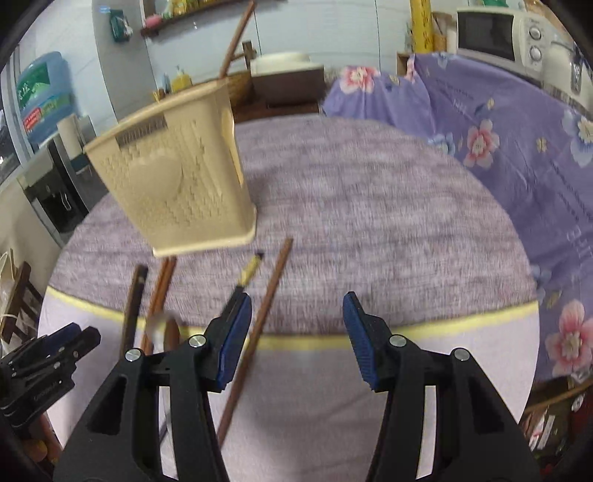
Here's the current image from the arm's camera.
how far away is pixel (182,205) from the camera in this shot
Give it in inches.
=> 7.6 inches.
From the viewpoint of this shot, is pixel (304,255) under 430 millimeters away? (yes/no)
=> Yes.
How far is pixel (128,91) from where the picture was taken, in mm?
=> 644 millimeters.
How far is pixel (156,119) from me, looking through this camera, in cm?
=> 12.8 centimeters.
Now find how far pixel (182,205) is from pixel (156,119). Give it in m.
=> 0.086 meters.
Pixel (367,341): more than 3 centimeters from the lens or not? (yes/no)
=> Yes.
